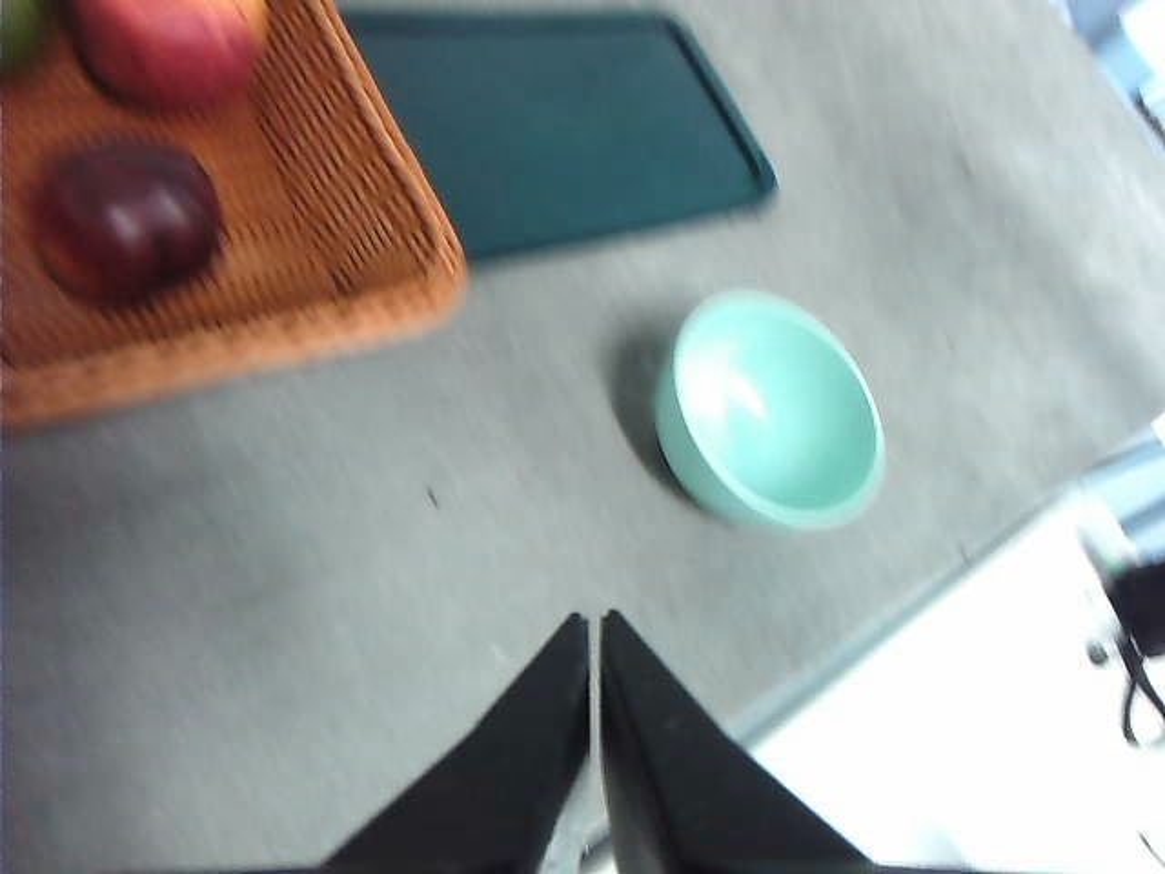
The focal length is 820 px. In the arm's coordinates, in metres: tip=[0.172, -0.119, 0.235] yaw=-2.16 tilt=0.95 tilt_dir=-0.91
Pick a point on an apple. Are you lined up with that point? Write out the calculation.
Apple: at (159, 53)
Where the gripper would land if it went straight down: (359, 803)
Gap right in the picture ≈ -0.121 m
Gap up in the picture ≈ 0.249 m
Picture right, in the arm's axes = (cos(yaw), sin(yaw)) = (cos(-2.16), sin(-2.16)) = (-0.556, -0.831)
Picture up, in the arm's axes = (-sin(yaw), cos(yaw)) = (0.831, -0.556)
Move = gap right * picture right + gap up * picture up = -0.121 * (-0.556, -0.831) + 0.249 * (0.831, -0.556) = (0.274, -0.038) m
Target = tip + move = (0.172, -0.119) + (0.274, -0.038) = (0.446, -0.157) m
Length of the move = sqrt(0.274^2 + (-0.038)^2) = 0.277 m
Lined up (within 0.02 m)? 0.277 >= 0.02, so no
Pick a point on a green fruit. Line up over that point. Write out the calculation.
Green fruit: at (13, 46)
Where the gripper would land if it went straight down: (359, 803)
Gap right in the picture ≈ -0.172 m
Gap up in the picture ≈ 0.248 m
Picture right, in the arm's axes = (cos(yaw), sin(yaw)) = (cos(-2.16), sin(-2.16)) = (-0.556, -0.831)
Picture up, in the arm's axes = (-sin(yaw), cos(yaw)) = (0.831, -0.556)
Move = gap right * picture right + gap up * picture up = -0.172 * (-0.556, -0.831) + 0.248 * (0.831, -0.556) = (0.302, 0.005) m
Target = tip + move = (0.172, -0.119) + (0.302, 0.005) = (0.474, -0.114) m
Length of the move = sqrt(0.302^2 + 0.005^2) = 0.302 m
Lined up before the move (within 0.02 m)? 0.302 >= 0.02, so no
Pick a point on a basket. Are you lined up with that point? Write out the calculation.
Basket: at (341, 255)
Where the gripper would land if it went straight down: (359, 803)
Gap right in the picture ≈ -0.042 m
Gap up in the picture ≈ 0.217 m
Picture right, in the arm's axes = (cos(yaw), sin(yaw)) = (cos(-2.16), sin(-2.16)) = (-0.556, -0.831)
Picture up, in the arm's axes = (-sin(yaw), cos(yaw)) = (0.831, -0.556)
Move = gap right * picture right + gap up * picture up = -0.042 * (-0.556, -0.831) + 0.217 * (0.831, -0.556) = (0.204, -0.086) m
Target = tip + move = (0.172, -0.119) + (0.204, -0.086) = (0.376, -0.205) m
Length of the move = sqrt(0.204^2 + (-0.086)^2) = 0.221 m
Lined up (within 0.02 m)? 0.221 >= 0.02, so no
